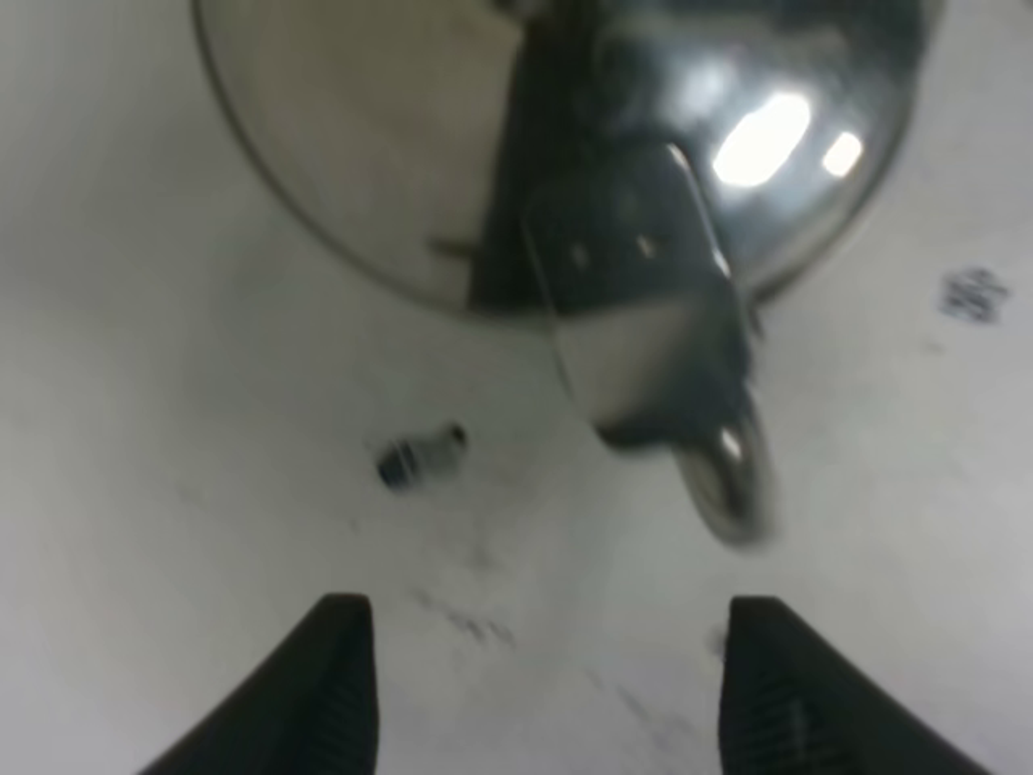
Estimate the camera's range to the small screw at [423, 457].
~19.9 cm

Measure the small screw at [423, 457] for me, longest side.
~2.0 cm

